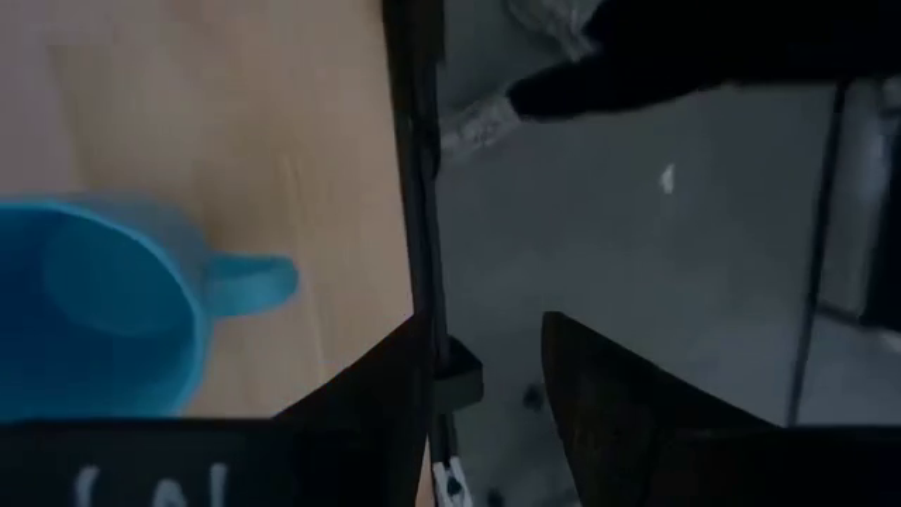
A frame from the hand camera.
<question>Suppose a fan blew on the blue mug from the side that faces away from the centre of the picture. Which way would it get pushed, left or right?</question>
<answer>right</answer>
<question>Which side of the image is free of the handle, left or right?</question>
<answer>right</answer>
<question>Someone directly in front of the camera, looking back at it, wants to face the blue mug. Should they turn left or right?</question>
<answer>right</answer>
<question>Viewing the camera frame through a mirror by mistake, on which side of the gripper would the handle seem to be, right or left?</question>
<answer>right</answer>
